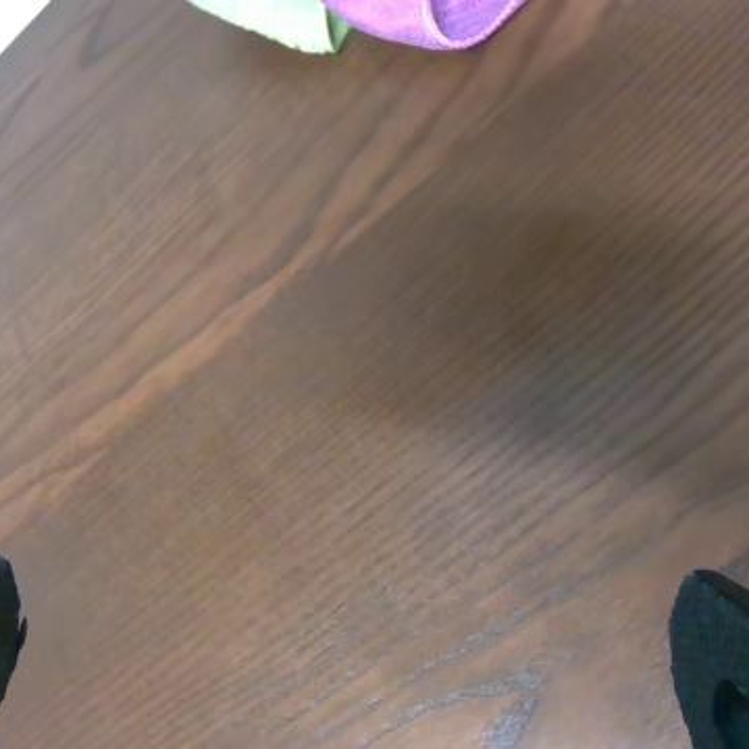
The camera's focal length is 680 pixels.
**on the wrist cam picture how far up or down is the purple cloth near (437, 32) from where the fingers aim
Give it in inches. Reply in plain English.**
Viewed through the wrist-mounted camera, the purple cloth is displaced vertically from the gripper's boresight by 3.3 in up.

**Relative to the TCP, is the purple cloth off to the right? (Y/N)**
Y

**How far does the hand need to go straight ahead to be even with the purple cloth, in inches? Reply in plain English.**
The along-axis distance from the fingertips to the purple cloth works out to 9.5 in.

